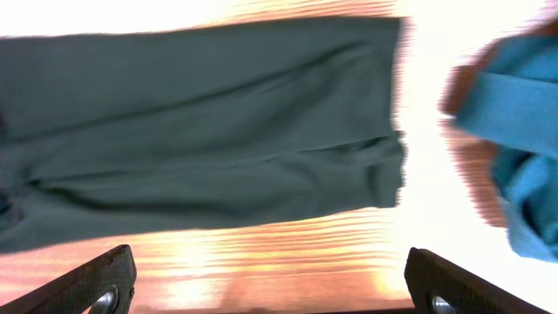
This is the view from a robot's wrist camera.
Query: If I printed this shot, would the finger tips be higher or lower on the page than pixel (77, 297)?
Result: higher
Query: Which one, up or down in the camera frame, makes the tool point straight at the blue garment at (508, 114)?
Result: up
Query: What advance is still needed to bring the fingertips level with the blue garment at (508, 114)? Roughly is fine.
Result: 5 in
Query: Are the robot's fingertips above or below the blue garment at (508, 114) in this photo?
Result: below
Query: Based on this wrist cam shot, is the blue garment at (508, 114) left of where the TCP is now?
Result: no
